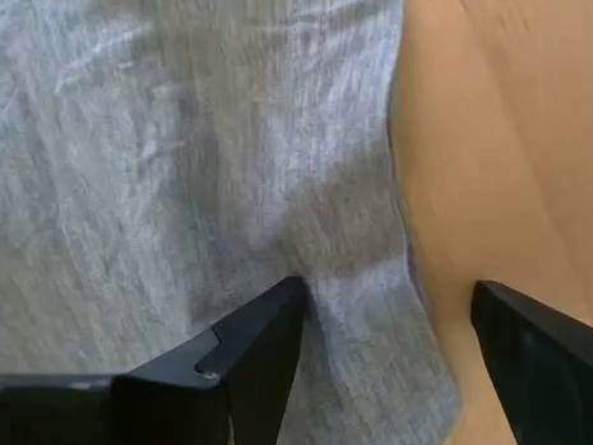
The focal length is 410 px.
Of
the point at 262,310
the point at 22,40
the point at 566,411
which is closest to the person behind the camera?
the point at 566,411

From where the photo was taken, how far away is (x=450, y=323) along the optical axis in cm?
10.1

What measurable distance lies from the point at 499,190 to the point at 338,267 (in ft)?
0.141

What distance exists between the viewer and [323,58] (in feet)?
0.318

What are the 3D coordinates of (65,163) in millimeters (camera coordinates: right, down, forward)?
(-58, -15, 110)

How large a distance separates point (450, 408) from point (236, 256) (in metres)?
0.067

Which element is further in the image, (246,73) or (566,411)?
(246,73)

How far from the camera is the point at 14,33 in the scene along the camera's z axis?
0.355 feet

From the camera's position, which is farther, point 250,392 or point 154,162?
point 154,162

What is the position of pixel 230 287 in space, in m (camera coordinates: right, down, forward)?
(-0.017, 0.017, 0.108)

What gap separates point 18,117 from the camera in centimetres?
11.1

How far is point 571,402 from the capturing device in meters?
0.061

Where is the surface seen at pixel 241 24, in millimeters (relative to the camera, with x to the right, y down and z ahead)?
(-13, -47, 99)

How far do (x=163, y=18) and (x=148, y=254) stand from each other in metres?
0.057

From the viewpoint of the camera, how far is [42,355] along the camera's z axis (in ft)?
0.383

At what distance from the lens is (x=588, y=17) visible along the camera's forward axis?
0.279 ft

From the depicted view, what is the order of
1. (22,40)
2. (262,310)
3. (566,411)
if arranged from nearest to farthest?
1. (566,411)
2. (262,310)
3. (22,40)

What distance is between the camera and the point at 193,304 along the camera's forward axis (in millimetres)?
108

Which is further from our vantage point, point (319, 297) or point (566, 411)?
point (319, 297)

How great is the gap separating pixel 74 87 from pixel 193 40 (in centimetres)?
3.2

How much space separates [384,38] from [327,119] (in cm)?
2.2

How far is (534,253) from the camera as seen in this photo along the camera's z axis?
3.72 inches
